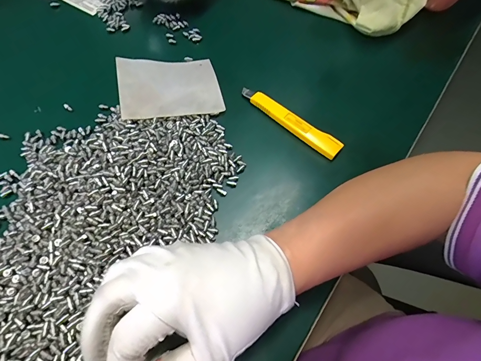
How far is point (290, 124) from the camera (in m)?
0.324
